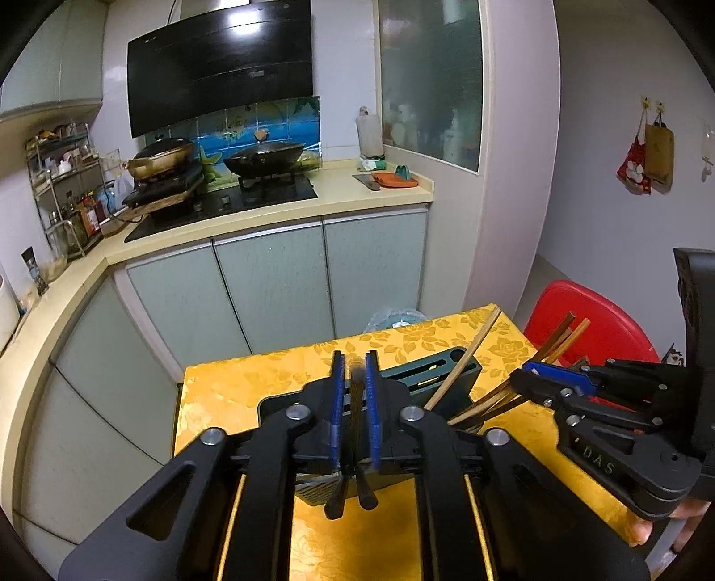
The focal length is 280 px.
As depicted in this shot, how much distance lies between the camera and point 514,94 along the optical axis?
0.487m

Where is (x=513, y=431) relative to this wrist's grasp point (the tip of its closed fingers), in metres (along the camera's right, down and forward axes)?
(0.239, 0.174, 0.196)

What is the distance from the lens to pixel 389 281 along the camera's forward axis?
3.527 feet

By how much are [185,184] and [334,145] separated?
0.753 m

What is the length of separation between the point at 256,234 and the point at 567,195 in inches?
81.38

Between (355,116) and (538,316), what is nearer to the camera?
(538,316)

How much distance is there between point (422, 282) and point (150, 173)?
1.164 meters

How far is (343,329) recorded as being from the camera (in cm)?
115.2

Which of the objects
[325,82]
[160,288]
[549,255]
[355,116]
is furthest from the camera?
[549,255]

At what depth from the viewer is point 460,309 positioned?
0.878 metres

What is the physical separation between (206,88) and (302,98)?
45.4cm

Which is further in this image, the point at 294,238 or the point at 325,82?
the point at 325,82

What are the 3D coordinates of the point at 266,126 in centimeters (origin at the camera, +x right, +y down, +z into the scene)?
(-41.6, -78.0, 106.2)

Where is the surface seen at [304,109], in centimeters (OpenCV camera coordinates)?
(-24.0, -86.5, 106.5)

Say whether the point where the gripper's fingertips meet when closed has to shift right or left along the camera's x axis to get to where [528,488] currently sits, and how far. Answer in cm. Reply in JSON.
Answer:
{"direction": "right", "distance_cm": 4.4}

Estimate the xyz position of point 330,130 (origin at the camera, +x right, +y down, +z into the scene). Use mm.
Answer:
(-120, -793, 1164)

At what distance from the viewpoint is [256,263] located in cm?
86.9

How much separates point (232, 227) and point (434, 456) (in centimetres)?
85.1

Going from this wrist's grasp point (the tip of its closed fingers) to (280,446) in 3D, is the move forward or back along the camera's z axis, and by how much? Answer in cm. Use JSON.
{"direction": "back", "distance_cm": 6.9}

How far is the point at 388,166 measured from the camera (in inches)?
46.77

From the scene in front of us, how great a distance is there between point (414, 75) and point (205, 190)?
1066mm

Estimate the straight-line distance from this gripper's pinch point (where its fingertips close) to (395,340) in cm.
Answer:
37.6

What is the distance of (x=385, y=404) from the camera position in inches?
3.35

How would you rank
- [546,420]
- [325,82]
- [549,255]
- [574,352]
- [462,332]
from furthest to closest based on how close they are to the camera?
[549,255] → [325,82] → [574,352] → [462,332] → [546,420]

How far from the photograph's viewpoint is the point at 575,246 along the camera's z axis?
153.7cm

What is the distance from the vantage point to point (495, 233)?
0.732 meters
